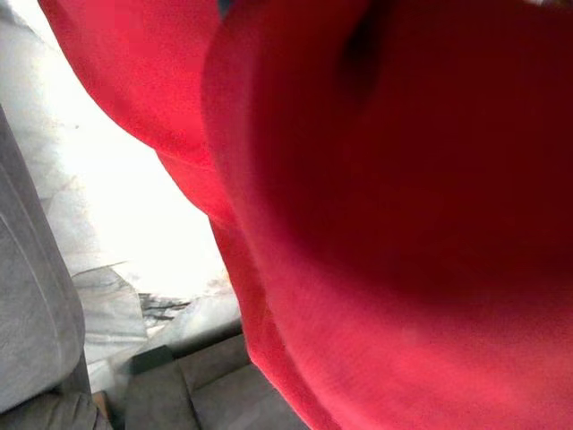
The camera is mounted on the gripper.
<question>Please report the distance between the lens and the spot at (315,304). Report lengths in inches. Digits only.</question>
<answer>3.0</answer>
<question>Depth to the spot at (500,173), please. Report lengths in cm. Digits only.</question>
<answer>6.4</answer>
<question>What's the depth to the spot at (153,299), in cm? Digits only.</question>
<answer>113.1</answer>
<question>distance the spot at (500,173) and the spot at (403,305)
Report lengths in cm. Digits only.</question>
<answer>3.0</answer>
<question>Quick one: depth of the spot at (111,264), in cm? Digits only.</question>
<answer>95.2</answer>
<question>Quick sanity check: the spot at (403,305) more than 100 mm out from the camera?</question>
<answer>no</answer>
